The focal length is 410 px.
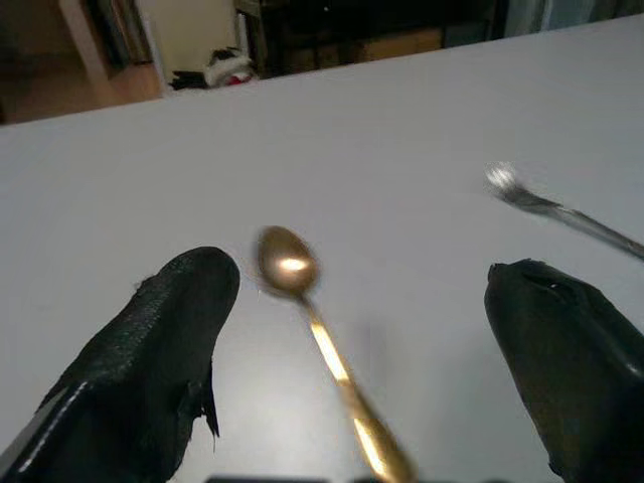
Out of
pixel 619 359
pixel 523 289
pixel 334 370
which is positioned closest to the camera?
pixel 619 359

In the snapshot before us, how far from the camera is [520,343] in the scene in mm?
87

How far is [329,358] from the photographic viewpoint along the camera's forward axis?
214 millimetres

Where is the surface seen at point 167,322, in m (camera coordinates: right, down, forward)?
(-0.027, 0.014, 0.069)

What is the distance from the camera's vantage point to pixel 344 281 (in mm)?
258

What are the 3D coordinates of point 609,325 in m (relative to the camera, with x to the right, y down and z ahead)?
(0.048, 0.014, 0.068)

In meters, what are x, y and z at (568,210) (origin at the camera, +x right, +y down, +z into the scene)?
(0.177, -0.023, 0.297)

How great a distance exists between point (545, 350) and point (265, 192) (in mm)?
305

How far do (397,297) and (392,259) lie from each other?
0.036m

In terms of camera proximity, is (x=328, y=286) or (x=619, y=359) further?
(x=328, y=286)

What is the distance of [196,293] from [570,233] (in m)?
0.277

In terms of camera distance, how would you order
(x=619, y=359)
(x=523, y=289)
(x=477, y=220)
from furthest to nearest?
(x=477, y=220) > (x=523, y=289) > (x=619, y=359)

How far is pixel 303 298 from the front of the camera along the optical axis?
249 millimetres

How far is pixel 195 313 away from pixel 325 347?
149 mm

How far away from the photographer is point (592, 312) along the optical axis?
0.071 metres

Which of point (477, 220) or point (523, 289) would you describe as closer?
point (523, 289)

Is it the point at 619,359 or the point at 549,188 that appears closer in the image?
the point at 619,359

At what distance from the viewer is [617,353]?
0.211 feet

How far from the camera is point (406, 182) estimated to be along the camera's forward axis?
1.157 ft

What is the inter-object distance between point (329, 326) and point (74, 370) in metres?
0.177

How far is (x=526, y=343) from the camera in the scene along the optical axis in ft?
0.278

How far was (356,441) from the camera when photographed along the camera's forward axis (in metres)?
0.179

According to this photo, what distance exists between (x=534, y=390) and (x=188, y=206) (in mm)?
320
